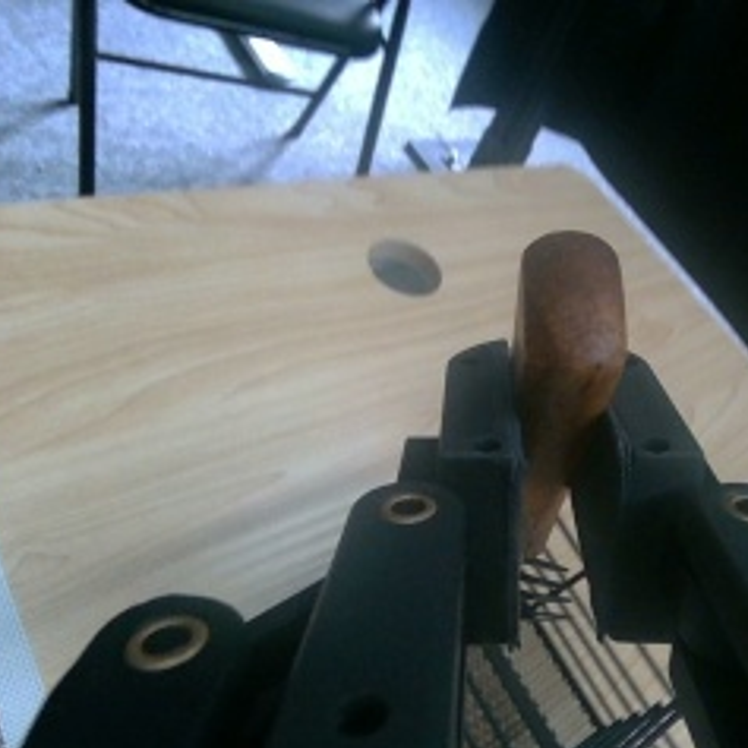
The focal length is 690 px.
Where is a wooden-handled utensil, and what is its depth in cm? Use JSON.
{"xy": [566, 358], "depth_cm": 8.1}
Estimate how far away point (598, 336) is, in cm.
8.1
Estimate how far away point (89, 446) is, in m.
0.288
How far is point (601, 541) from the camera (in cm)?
8.3
